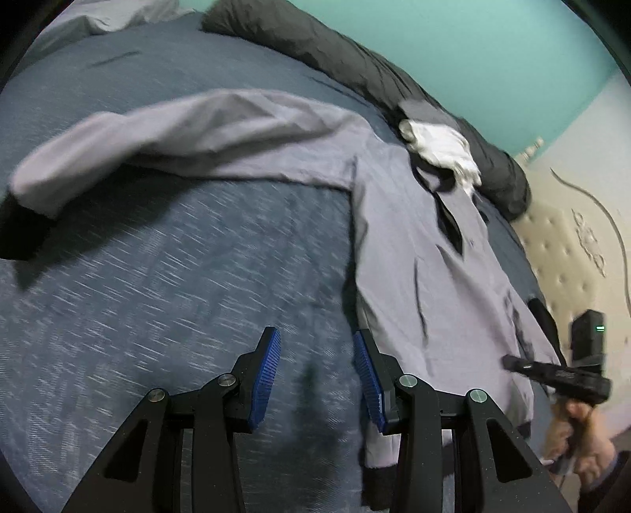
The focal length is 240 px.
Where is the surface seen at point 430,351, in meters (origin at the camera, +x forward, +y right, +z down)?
(0.220, 0.118, 0.087)

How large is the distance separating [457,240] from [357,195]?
0.788 feet

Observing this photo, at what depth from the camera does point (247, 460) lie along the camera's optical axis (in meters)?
0.10

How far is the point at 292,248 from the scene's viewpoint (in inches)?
8.43

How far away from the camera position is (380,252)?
241 millimetres

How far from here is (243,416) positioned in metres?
0.06

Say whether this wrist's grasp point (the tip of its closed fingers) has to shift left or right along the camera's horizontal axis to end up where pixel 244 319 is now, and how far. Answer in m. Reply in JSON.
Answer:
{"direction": "left", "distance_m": 0.049}

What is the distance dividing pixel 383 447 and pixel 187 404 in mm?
138

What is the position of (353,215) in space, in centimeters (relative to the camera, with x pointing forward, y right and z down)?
(27.6, 4.4, -6.1)

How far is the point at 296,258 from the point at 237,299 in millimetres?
69

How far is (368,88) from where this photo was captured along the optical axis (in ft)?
2.21

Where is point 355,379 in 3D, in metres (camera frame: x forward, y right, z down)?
(0.180, 0.032, 0.090)

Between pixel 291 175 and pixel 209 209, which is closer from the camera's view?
pixel 209 209

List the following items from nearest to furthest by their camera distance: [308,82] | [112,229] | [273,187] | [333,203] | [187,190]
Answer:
1. [112,229]
2. [187,190]
3. [273,187]
4. [333,203]
5. [308,82]

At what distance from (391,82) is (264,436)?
103.0 centimetres

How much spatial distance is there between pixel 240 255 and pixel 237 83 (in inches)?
14.58

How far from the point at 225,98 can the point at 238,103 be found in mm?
17

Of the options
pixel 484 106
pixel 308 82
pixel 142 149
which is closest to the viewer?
pixel 142 149

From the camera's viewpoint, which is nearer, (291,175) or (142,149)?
(142,149)

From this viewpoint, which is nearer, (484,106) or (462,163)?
(462,163)

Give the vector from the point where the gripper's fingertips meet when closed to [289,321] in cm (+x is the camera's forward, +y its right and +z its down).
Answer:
(4.9, -2.0, 0.6)

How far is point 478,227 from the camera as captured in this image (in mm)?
533

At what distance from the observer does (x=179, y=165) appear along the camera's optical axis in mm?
169

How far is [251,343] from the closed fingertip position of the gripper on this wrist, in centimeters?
5.0

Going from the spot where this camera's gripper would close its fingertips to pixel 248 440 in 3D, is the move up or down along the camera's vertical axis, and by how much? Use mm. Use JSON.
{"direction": "down", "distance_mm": 67}

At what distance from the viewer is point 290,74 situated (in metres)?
0.49

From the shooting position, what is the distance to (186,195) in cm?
17.6
